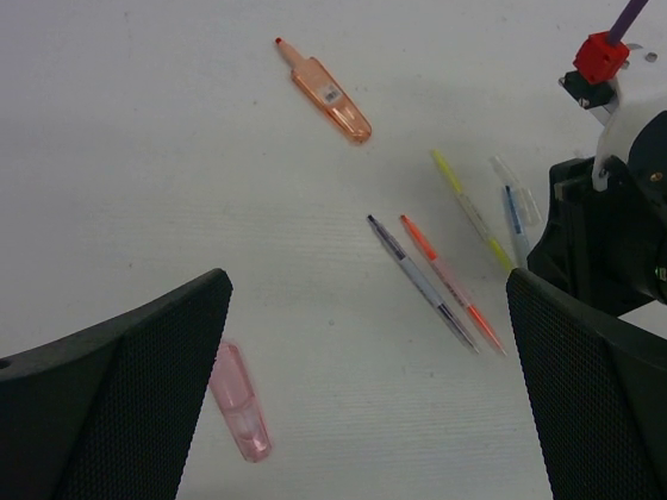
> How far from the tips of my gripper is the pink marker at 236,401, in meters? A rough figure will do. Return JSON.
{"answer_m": 0.23}
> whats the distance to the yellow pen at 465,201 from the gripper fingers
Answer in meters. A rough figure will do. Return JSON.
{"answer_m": 0.27}
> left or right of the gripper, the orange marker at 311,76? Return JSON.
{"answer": "left"}
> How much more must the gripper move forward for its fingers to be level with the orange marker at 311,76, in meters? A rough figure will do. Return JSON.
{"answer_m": 0.27}
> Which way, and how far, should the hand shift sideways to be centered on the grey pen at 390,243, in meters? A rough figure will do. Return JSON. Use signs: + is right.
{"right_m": 0.01}
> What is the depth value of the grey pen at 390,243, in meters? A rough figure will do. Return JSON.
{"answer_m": 0.38}
